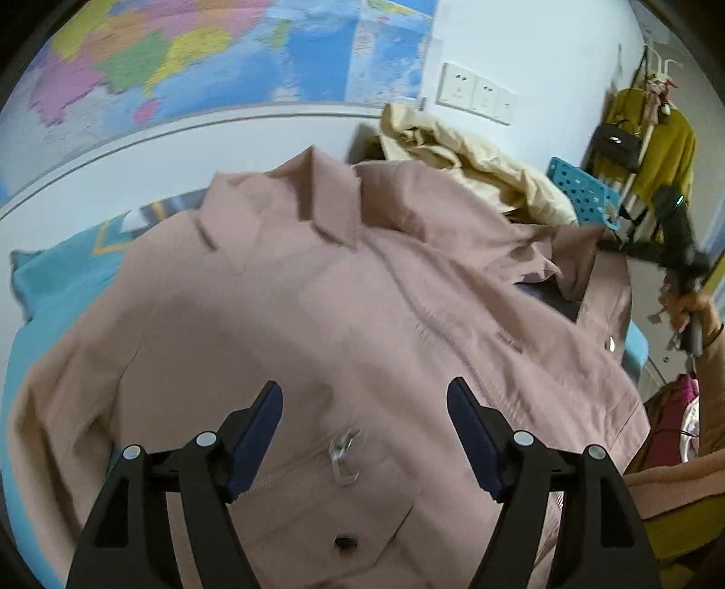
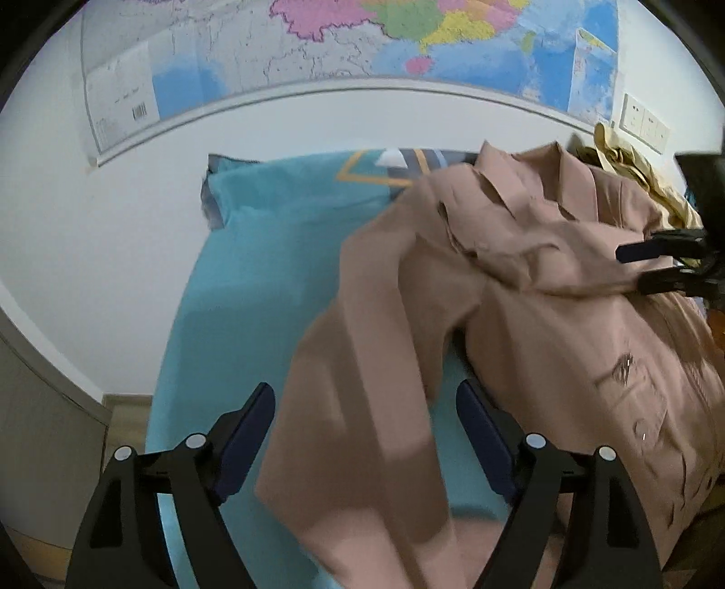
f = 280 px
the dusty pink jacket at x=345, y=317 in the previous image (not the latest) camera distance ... 230 mm
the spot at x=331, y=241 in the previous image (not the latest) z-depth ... 305 mm
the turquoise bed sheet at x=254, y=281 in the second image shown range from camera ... 241 mm
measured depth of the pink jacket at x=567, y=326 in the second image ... 174 mm
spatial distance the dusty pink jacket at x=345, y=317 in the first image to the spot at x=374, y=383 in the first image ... 64 mm
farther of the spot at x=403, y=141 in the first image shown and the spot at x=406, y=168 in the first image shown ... the spot at x=403, y=141 in the first image shown
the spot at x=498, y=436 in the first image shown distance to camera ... 72 mm
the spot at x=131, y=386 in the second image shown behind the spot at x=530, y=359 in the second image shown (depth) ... 551 mm
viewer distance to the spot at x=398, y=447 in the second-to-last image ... 162 mm
